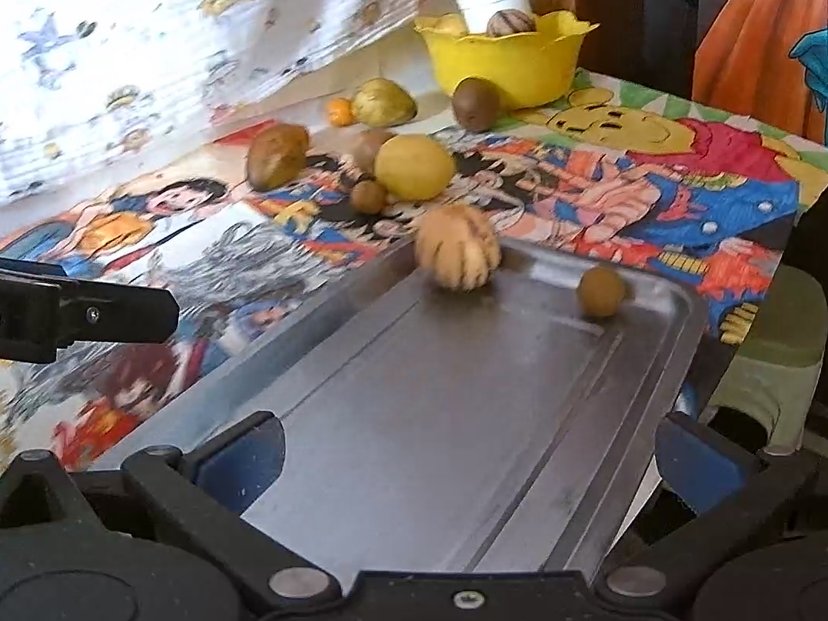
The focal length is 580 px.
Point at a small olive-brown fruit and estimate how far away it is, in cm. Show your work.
Location: (600, 291)
Edge pixels: (583, 315), (616, 271)
Apparent span = sqrt((616 - 583)^2 + (315 - 271)^2) = 55 px
Actual span: about 3.0 cm
Distance from the camera = focal length * actual span / apparent span = 580 * 3.0 / 55 = 31.6 cm
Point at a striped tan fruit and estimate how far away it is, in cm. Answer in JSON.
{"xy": [458, 248], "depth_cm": 32.7}
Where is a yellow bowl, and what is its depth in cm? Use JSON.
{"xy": [510, 60], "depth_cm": 57.8}
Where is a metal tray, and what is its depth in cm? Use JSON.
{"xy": [431, 425], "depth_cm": 25.6}
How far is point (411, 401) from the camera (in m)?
0.270
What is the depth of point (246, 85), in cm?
53.1
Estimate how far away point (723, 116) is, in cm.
62.2
